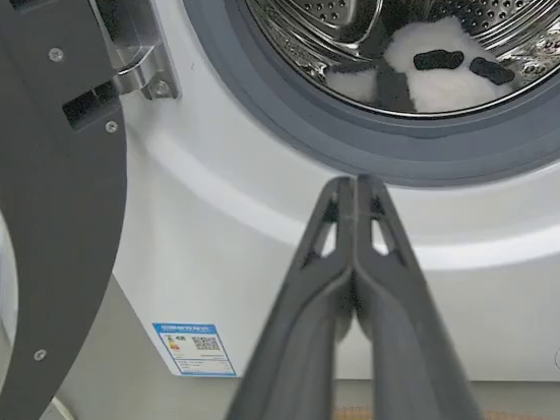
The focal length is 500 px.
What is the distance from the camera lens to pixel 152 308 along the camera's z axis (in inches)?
21.56

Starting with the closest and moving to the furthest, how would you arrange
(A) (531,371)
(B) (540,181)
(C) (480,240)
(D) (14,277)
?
(D) (14,277) < (B) (540,181) < (C) (480,240) < (A) (531,371)

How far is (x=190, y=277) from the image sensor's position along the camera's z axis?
1.638 feet

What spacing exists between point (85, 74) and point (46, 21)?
37 mm

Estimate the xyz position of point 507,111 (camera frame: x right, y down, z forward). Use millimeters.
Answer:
(191, -83, 393)

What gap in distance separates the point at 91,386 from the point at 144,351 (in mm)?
72

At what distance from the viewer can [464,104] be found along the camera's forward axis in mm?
445

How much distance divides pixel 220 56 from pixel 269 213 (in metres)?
0.147

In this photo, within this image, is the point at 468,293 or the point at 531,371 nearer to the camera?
the point at 468,293

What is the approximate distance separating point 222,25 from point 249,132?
0.292 ft

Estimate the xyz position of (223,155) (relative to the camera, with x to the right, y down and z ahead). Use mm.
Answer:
(-46, -45, 413)

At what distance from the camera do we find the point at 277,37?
15.91 inches

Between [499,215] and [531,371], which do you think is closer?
[499,215]

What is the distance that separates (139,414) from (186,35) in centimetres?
48.9

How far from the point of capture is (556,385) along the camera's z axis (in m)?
0.562

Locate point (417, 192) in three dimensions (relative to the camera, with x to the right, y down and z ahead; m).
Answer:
(0.112, -0.014, 0.404)

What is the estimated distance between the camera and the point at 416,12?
402mm

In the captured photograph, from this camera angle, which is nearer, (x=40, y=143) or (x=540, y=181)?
(x=40, y=143)

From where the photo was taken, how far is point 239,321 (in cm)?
54.1

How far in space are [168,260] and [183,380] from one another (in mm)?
251

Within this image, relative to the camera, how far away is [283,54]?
1.339 ft

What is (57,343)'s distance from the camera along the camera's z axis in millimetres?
366

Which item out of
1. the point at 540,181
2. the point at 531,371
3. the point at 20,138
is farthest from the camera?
the point at 531,371
